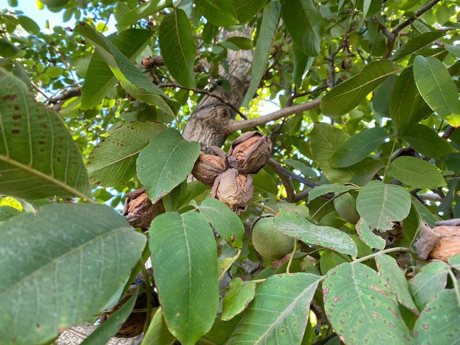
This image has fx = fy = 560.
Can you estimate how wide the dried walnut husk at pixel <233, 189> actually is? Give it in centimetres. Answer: 4.2 centimetres.
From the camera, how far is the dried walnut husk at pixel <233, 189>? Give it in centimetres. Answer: 58.1 centimetres.
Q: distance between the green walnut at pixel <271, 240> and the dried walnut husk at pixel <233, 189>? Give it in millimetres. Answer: 74 millimetres.
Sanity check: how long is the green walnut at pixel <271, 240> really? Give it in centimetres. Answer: 4.6 centimetres.
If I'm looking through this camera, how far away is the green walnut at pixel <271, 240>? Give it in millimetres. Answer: 607 millimetres.
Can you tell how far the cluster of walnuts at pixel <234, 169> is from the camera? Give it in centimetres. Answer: 60.8 centimetres.
